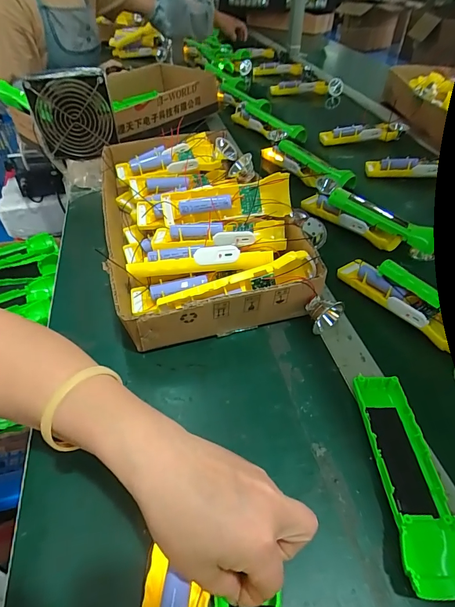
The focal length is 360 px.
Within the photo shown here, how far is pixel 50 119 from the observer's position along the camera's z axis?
1.896ft

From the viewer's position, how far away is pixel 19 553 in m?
0.262

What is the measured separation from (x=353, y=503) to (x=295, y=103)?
1085 mm

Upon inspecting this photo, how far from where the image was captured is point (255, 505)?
20.4 centimetres

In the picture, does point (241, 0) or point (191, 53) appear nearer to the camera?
point (191, 53)

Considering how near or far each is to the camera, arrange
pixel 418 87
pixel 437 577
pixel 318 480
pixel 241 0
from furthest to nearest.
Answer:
pixel 241 0
pixel 418 87
pixel 318 480
pixel 437 577

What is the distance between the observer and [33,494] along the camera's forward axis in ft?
0.951

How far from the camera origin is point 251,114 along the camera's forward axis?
83.7 cm

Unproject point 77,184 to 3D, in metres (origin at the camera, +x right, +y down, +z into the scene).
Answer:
(-0.262, -0.208, 0.636)

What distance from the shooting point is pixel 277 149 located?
704 mm

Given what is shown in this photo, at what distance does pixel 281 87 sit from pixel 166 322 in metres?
0.953

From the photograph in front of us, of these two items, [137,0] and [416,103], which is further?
[137,0]

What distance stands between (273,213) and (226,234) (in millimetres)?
72

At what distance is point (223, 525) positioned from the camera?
0.194 metres

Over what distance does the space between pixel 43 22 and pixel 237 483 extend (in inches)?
46.72

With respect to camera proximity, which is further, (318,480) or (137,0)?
(137,0)

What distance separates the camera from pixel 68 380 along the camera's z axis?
242mm

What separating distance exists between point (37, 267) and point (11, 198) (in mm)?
423

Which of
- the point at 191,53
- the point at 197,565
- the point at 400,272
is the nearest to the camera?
the point at 197,565

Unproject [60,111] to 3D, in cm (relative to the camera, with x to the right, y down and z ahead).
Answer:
(-26.1, -30.0, 56.7)

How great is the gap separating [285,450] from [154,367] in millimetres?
152

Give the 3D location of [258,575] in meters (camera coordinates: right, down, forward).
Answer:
(0.017, 0.150, 0.200)

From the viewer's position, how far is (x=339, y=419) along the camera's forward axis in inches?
13.23
